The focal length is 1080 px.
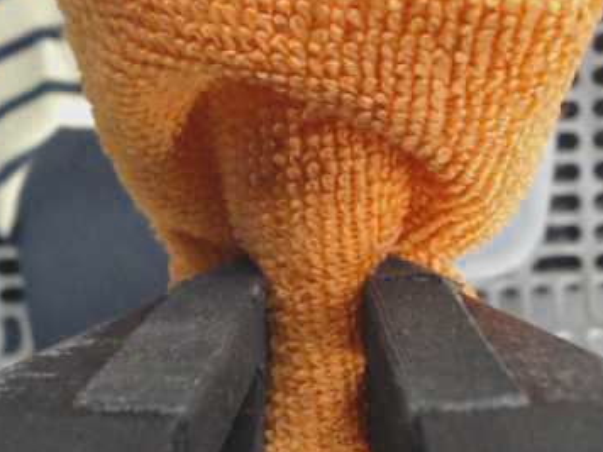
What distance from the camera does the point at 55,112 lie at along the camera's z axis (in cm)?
35.8

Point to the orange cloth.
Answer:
(326, 41)

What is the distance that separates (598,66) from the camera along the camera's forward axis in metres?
0.471

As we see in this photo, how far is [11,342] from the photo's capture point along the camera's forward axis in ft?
1.589

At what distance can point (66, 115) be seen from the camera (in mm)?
357

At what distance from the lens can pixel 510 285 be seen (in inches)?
19.49

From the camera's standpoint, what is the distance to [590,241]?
0.490 m

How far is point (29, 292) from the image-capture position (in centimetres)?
40.6

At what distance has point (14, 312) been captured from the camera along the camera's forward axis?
482 mm
